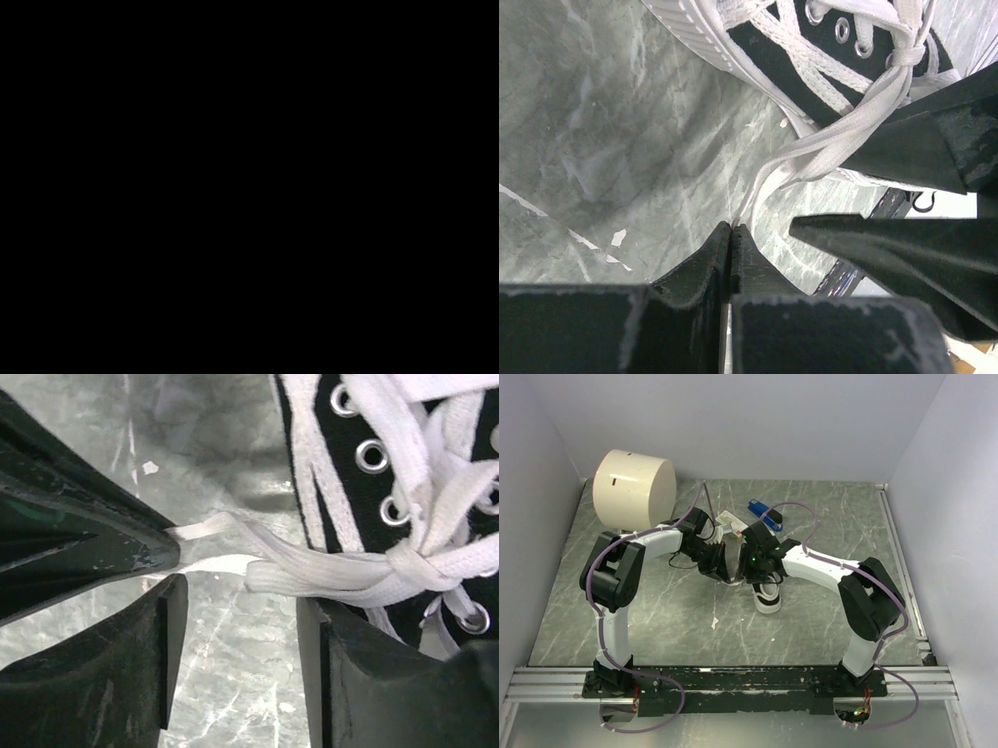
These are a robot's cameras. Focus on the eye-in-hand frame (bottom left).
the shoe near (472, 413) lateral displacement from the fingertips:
5.5 centimetres right
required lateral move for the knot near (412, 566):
right
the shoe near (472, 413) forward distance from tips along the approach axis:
0.5 centimetres
